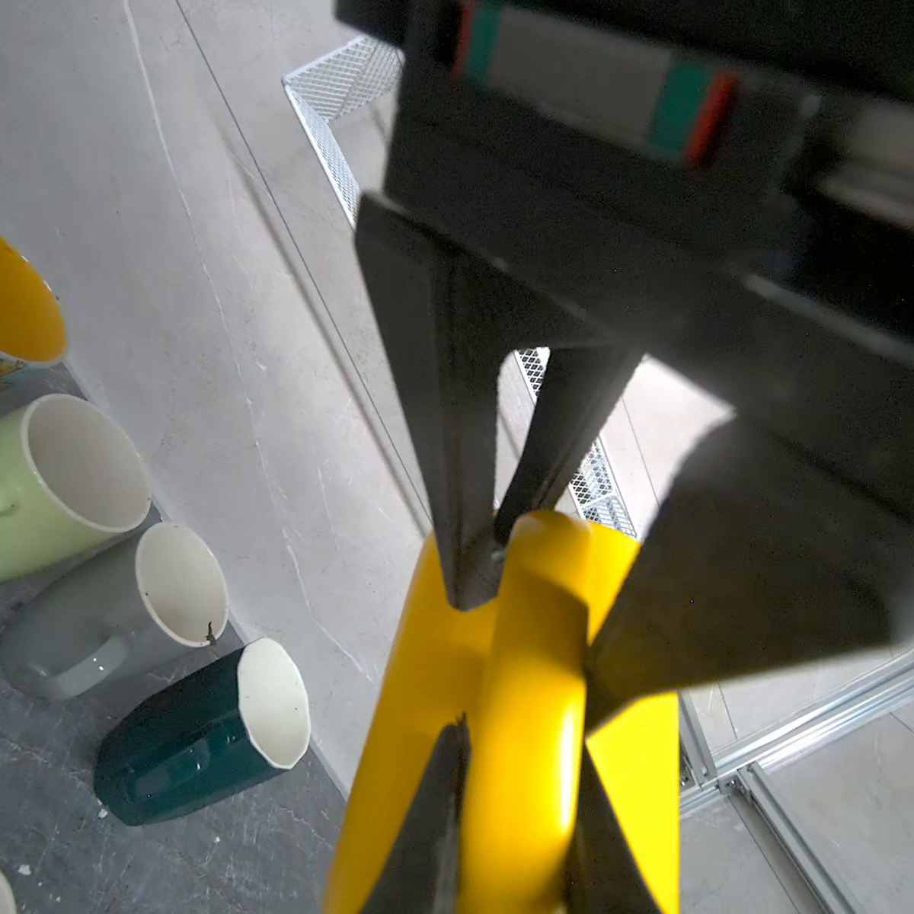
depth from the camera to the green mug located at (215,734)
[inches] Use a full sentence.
From where the picture was taken, the green mug located at (215,734) is about 12.3 inches away.
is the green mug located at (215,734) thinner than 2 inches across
No
